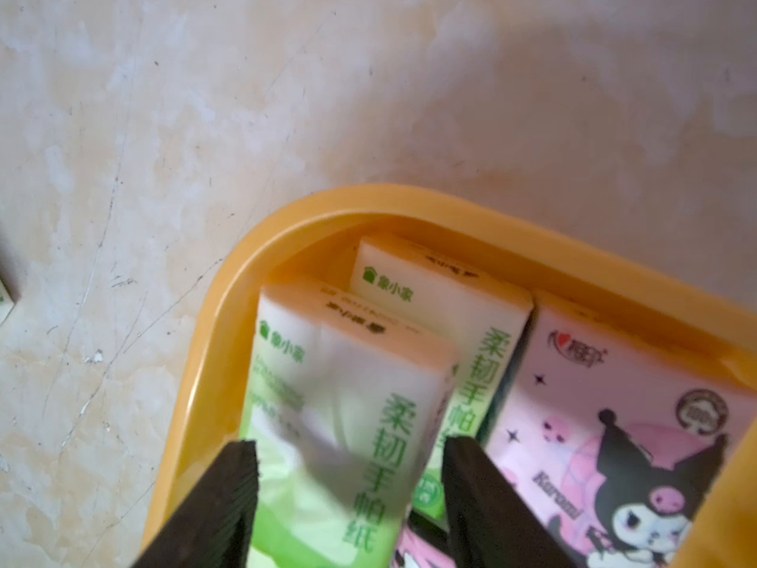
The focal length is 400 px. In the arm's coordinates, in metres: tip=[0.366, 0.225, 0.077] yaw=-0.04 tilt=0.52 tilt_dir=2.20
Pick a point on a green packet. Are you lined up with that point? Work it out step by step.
Green packet: at (326, 419)
Where the gripper would land: (345, 468)
Gap right in the image ≈ -0.004 m
Gap up in the image ≈ 0.011 m
Image right, in the arm's axes = (cos(yaw), sin(yaw)) = (cos(-0.04), sin(-0.04)) = (0.999, -0.040)
Image up, in the arm's axes = (-sin(yaw), cos(yaw)) = (0.040, 0.999)
Move = gap right · image right + gap up · image up = -0.004 · (0.999, -0.040) + 0.011 · (0.040, 0.999) = (-0.004, 0.011) m
New position = tip + move = (0.366, 0.225) + (-0.004, 0.011) = (0.362, 0.236) m
Length of the move = √((-0.004)² + 0.011²) = 0.012 m
Lined up (within 0.02 m)? 0.012 < 0.02, so yes
